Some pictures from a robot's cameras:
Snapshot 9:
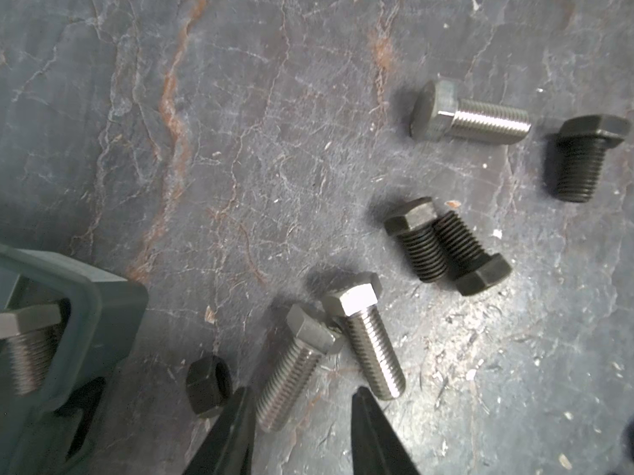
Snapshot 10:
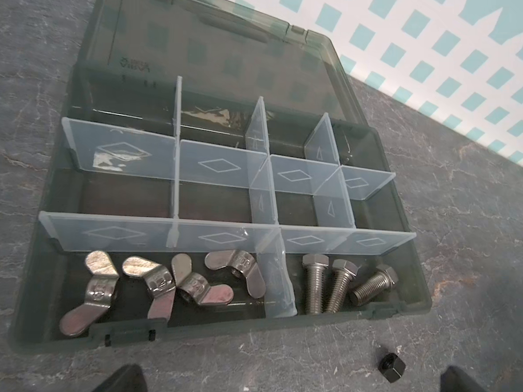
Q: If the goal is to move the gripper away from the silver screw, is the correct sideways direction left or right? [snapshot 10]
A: Left
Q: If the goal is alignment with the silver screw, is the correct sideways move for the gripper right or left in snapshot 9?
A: Left
